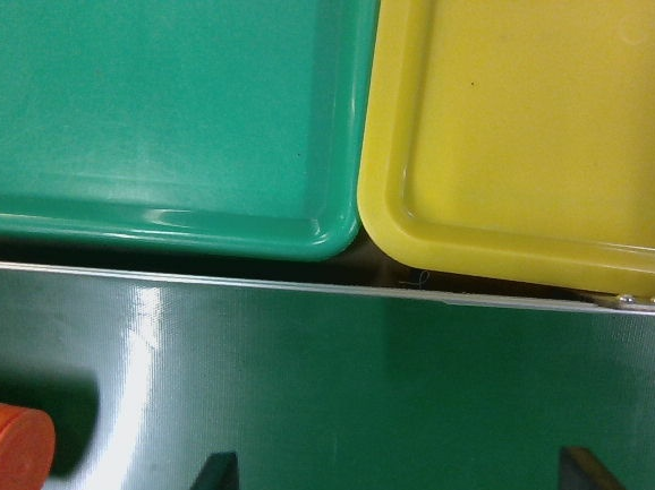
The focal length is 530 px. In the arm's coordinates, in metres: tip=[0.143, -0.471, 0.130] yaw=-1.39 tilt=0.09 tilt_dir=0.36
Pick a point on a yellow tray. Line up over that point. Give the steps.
Yellow tray: pixel (541, 135)
Where the gripper would land: (387, 403)
Error right in the image ≈ 0.087 m
Error up in the image ≈ 0.125 m
Image right, in the arm's axes = (cos(yaw), sin(yaw)) = (cos(-1.39), sin(-1.39)) = (0.180, -0.984)
Image up, in the arm's axes = (-sin(yaw), cos(yaw)) = (0.984, 0.180)
Move = error right × image right + error up × image up = 0.087 × (0.180, -0.984) + 0.125 × (0.984, 0.180) = (0.139, -0.063) m
Target = tip + move = (0.143, -0.471) + (0.139, -0.063) = (0.282, -0.534) m
Distance to move = √(0.139² + (-0.063)²) = 0.153 m
Already lined up (within 0.02 m)? 0.153 ≥ 0.02, so no
